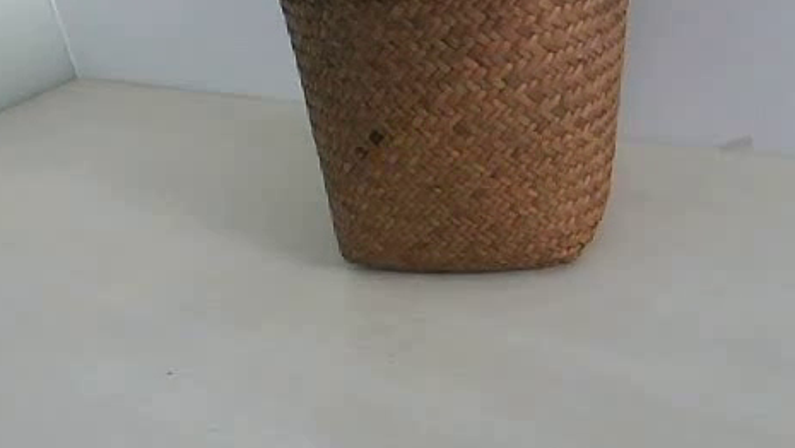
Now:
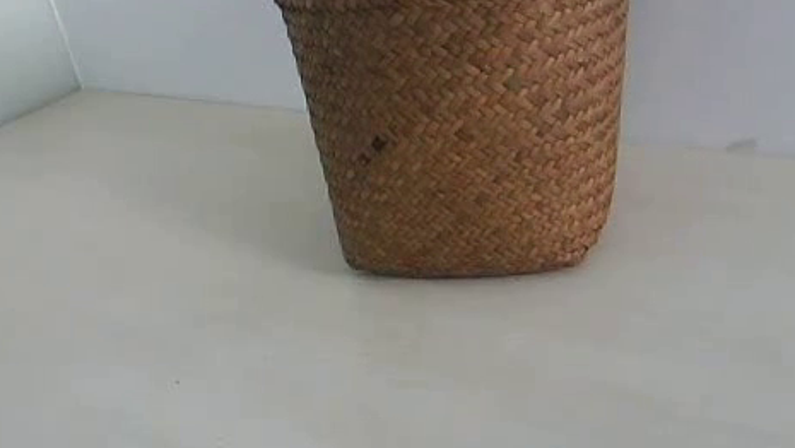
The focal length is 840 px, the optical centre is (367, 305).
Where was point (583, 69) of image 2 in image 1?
[582, 65]
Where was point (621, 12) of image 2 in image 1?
[621, 9]
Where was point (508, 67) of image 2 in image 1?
[507, 62]
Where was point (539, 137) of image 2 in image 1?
[537, 133]
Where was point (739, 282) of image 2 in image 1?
[734, 281]
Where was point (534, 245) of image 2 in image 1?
[530, 241]
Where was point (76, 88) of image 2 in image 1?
[72, 76]
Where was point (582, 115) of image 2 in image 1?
[580, 111]
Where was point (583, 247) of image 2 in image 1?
[579, 243]
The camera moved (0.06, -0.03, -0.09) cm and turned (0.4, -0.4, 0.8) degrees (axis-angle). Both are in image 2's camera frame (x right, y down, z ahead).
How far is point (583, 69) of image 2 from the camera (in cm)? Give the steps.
In image 1: (582, 65)
Lens distortion: small
With the camera's turn undone = (582, 65) rotated by (-0.4, 0.4, -0.8) degrees = (584, 68)
Disparity in x = 584 - 583 = 1 px, too small to triangulate
Depth: about 47.9 cm
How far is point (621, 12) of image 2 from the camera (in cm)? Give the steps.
In image 1: (621, 9)
Lens distortion: small
With the camera's turn undone = (621, 9) rotated by (-0.4, 0.4, -0.8) degrees = (623, 11)
Disparity in x = 623 - 621 = 2 px, too small to triangulate
Depth: about 50.2 cm
